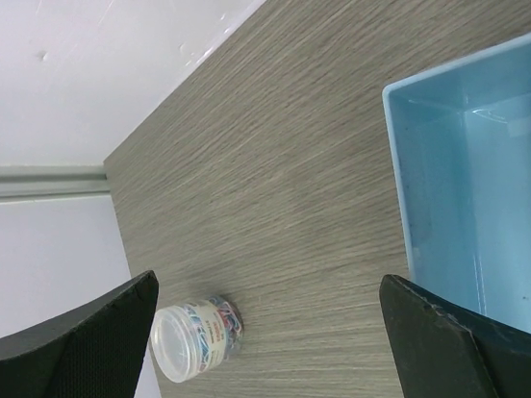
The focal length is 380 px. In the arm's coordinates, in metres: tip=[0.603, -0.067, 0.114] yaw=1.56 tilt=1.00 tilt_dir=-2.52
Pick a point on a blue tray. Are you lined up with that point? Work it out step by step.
Blue tray: pixel (490, 127)
Going straight down, the gripper lands at: (386, 247)
Error right in the picture: about 0.053 m
Error up in the picture: about 0.063 m
Picture right, in the arm's axes = (cos(yaw), sin(yaw)) = (cos(1.56), sin(1.56)) = (0.011, 1.000)
Picture up, in the arm's axes = (-sin(yaw), cos(yaw)) = (-1.000, 0.011)
Move = error right * picture right + error up * picture up = 0.053 * (0.011, 1.000) + 0.063 * (-1.000, 0.011) = (-0.062, 0.054) m
Goal = tip + move = (0.603, -0.067) + (-0.062, 0.054) = (0.541, -0.013) m
Distance to move = sqrt((-0.062)^2 + 0.054^2) = 0.082 m
Lined up (within 0.02 m)? 0.082 >= 0.02, so no
